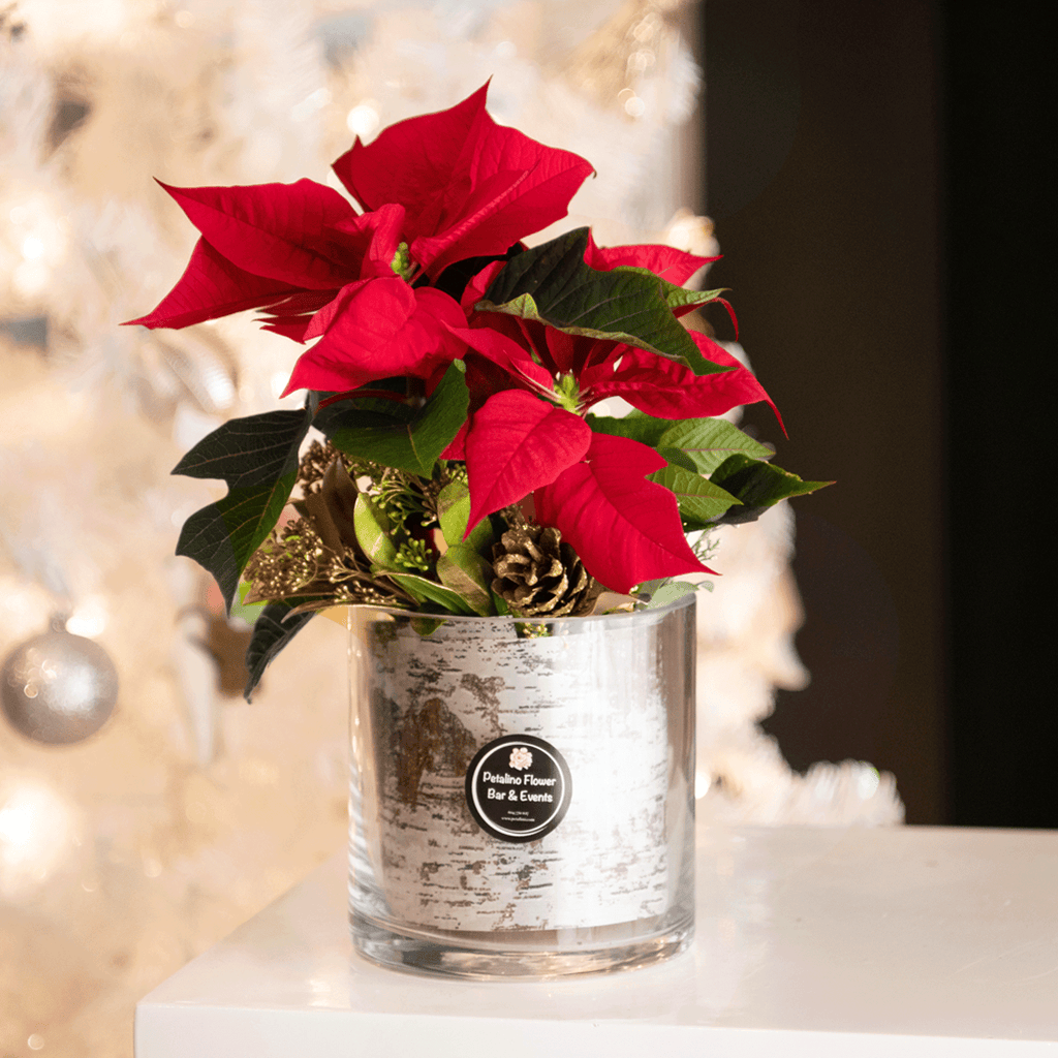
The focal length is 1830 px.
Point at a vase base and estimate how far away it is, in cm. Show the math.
Pixel: (518, 954)
Edges: (359, 951), (689, 943)
Size in the image = √((689 - 359)² + (951 - 943)²) = 330 px
True size ≈ 14.3 cm
Distance = focal length × true size / size in the image = 1830 × 14.3 / 330 = 79.3 cm
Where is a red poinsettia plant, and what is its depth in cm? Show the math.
Pixel: (459, 393)
Edges: (168, 298), (813, 488)
Size in the image = √((813 - 168)² + (488 - 298)²) = 672 px
True size ≈ 28.3 cm
Distance = focal length × true size / size in the image = 1830 × 28.3 / 672 = 77.1 cm
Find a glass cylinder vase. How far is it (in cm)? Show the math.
Pixel: (523, 791)
Edges: (488, 975), (552, 620)
Size in the image = √((552 - 488)² + (975 - 620)²) = 361 px
True size ≈ 15.5 cm
Distance = focal length × true size / size in the image = 1830 × 15.5 / 361 = 78.6 cm
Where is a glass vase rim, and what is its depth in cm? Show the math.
Pixel: (515, 619)
Edges: (346, 616), (695, 603)
Size in the image = √((695 - 346)² + (616 - 603)²) = 349 px
True size ≈ 15.2 cm
Distance = focal length × true size / size in the image = 1830 × 15.2 / 349 = 79.7 cm
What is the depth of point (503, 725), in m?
0.774
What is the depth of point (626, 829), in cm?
78.6
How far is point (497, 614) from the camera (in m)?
0.791
